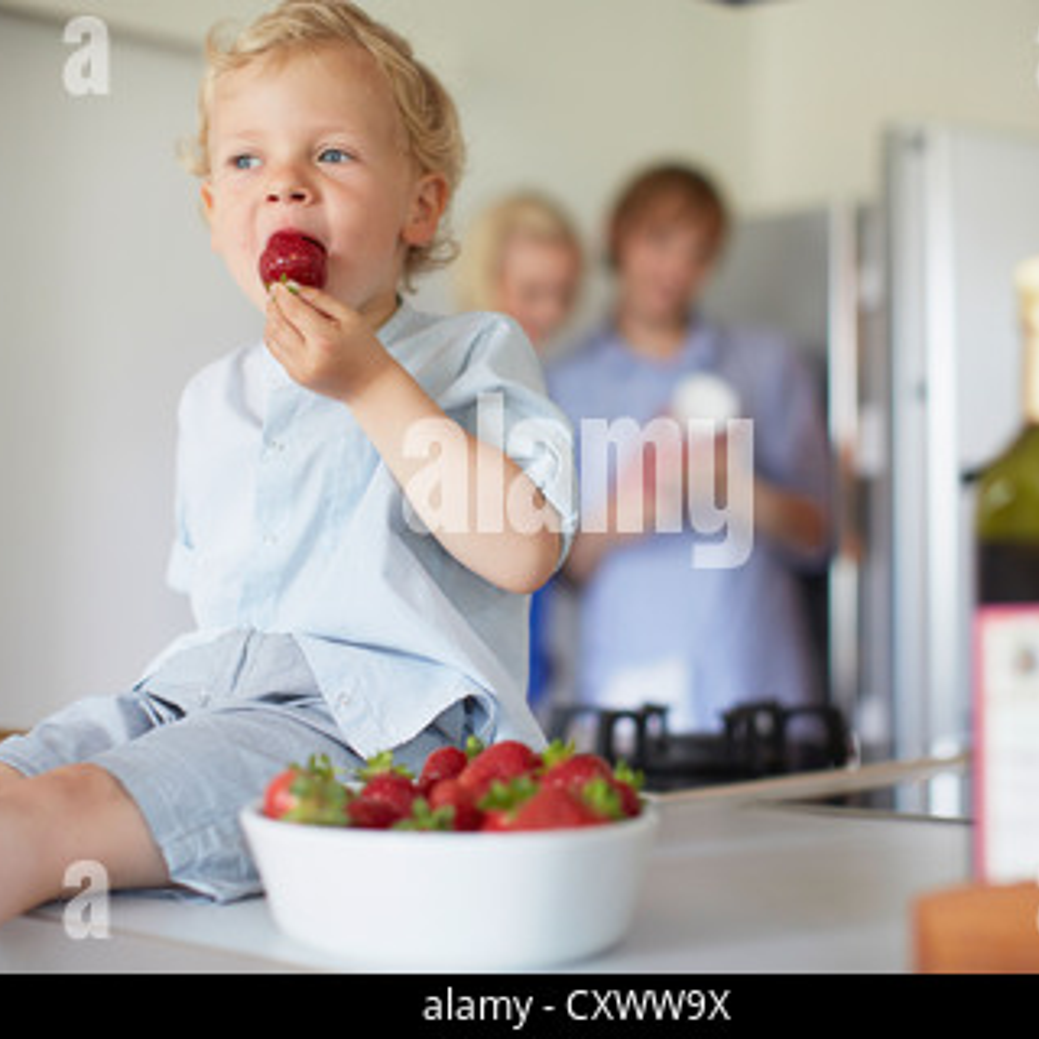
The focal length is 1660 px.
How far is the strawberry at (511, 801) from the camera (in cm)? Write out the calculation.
Edge pixels: (524, 774), (487, 830)
True span ≈ 2.8 cm
Span in the image = sqrt((524 - 487)^2 + (830 - 774)^2) = 67 px
Distance from the camera = focal length * true span / span in the image = 1660 * 2.8 / 67 = 69.4 cm
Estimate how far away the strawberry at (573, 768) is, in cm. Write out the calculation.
Edge pixels: (541, 777), (610, 766)
True span ≈ 3.1 cm
Span in the image = sqrt((610 - 541)^2 + (777 - 766)^2) = 70 px
Distance from the camera = focal length * true span / span in the image = 1660 * 3.1 / 70 = 73.5 cm
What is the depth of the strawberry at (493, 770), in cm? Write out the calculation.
Edge pixels: (461, 785), (534, 751)
True span ≈ 3.6 cm
Span in the image = sqrt((534 - 461)^2 + (785 - 751)^2) = 81 px
Distance from the camera = focal length * true span / span in the image = 1660 * 3.6 / 81 = 73.8 cm
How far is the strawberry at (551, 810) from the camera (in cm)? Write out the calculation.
Edge pixels: (498, 826), (604, 821)
True span ≈ 4.4 cm
Span in the image = sqrt((604 - 498)^2 + (826 - 821)^2) = 106 px
Distance from the camera = focal length * true span / span in the image = 1660 * 4.4 / 106 = 68.9 cm
